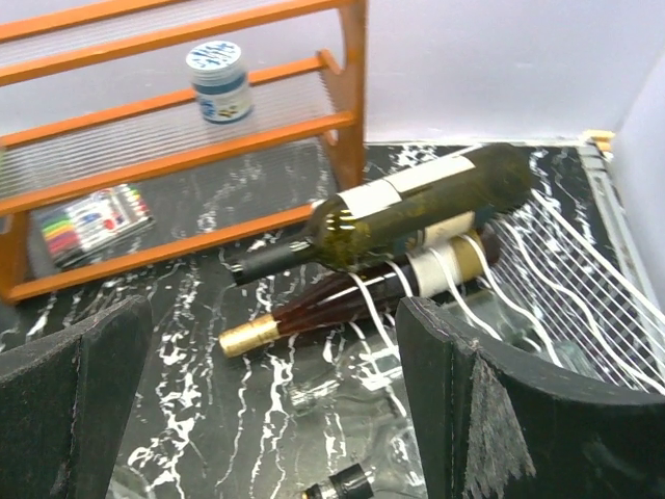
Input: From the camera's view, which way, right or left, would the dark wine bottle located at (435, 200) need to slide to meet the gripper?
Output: Left
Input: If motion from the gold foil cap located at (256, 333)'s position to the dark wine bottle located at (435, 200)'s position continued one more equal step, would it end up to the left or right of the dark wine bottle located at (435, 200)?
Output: Right
